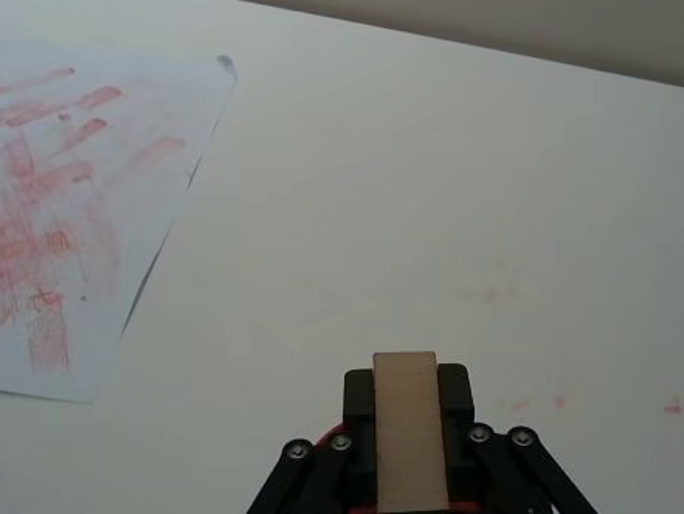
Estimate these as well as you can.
Question: How far does the stamp at pixel (404, 437) lie from the point of view of this shot? Reply in plain English.
Answer: The camera is separated from the stamp at pixel (404, 437) by 5.9 inches.

Question: What is the depth value of the surface at (96, 61)? Reply in plain English.
Answer: Relative to the camera, the surface at (96, 61) sits at a depth of 13.2 inches.

Question: Please report the distance between the lens and the surface at (397, 134). Reply in plain English.
Answer: In this image, the depth of the surface at (397, 134) is roughly 12.4 inches.

Question: What's the length of the vector from the surface at (546, 28) to the stamp at pixel (404, 437)? Reply in plain English.
Answer: Measured in 3D, the distance from the surface at (546, 28) to the stamp at pixel (404, 437) is 12.6 inches.

Question: What distance separates the surface at (546, 28) from the camera? Reply in plain English.
Answer: The range from the camera to the surface at (546, 28) is 14.9 inches.

Question: Measure the straight-line distance from the surface at (435, 503) to the surface at (28, 229). Reply in plain English.
Answer: Measured point to point, the surface at (435, 503) and the surface at (28, 229) are 8.7 inches apart.

